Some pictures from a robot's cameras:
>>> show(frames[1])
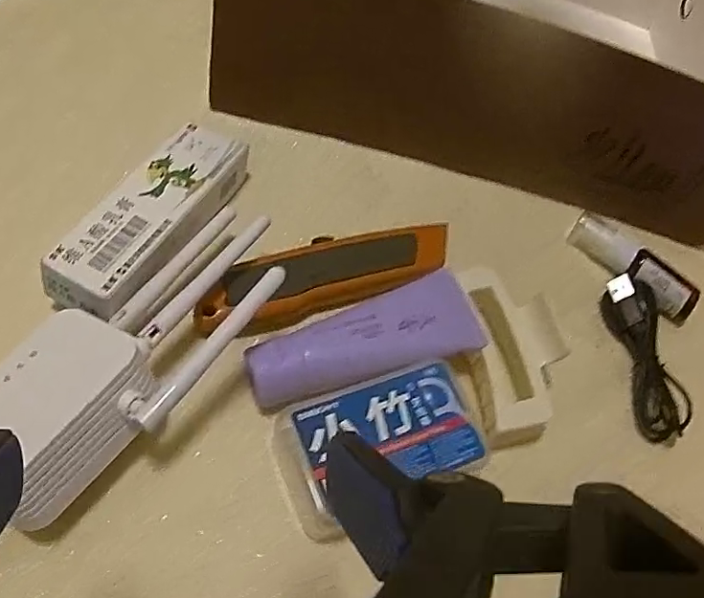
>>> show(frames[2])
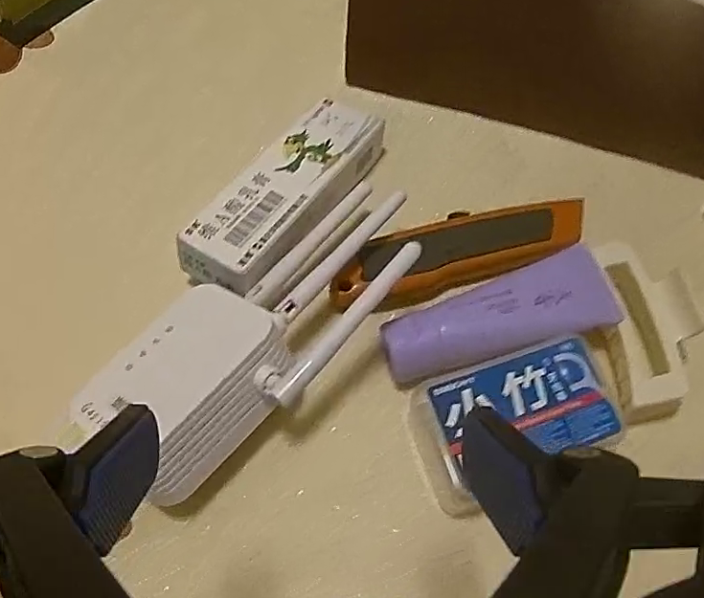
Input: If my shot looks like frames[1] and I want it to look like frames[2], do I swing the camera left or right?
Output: left
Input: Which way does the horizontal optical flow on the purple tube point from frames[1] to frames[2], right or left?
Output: right
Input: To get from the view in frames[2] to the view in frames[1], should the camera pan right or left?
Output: right
